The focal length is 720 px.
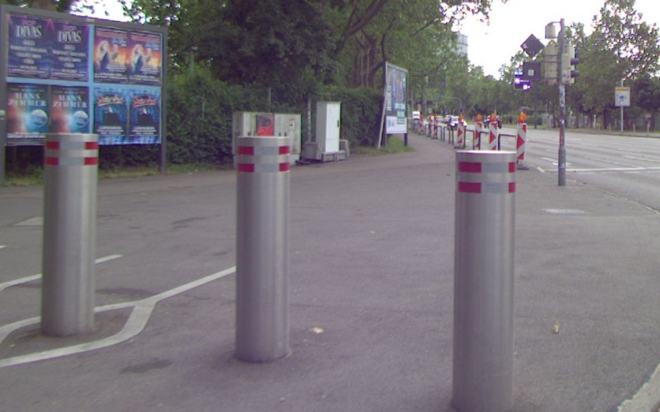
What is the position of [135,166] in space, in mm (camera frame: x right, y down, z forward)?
(-4688, -990, 18760)

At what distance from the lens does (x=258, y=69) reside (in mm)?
22860

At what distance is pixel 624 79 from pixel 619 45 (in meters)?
3.91

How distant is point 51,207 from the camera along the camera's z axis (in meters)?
11.5

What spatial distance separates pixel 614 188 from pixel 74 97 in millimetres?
11719

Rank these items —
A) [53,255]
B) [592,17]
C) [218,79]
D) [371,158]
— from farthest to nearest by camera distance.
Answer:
[592,17] → [371,158] → [218,79] → [53,255]

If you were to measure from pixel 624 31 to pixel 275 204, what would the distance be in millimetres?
67946

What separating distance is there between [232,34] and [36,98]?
720 centimetres

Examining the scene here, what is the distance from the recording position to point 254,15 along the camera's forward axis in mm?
22577

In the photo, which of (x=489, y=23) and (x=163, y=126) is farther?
(x=489, y=23)

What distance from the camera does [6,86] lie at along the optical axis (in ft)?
50.6

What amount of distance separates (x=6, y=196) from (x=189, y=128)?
7661 millimetres

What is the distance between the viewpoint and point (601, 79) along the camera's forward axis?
69889mm

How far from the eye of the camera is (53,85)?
53.0 ft

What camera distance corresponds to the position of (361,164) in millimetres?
20463

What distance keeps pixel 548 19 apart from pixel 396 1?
14.8m

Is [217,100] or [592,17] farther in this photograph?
[592,17]

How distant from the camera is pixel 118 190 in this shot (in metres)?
13.8

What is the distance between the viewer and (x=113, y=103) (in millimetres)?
17139

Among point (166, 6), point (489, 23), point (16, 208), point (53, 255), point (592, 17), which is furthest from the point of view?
point (592, 17)

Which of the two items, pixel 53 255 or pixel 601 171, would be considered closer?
pixel 53 255

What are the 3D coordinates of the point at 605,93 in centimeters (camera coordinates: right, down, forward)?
(2954, -1146, 7302)

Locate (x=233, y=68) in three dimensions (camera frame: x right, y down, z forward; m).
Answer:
(-3.01, -4.23, 23.38)
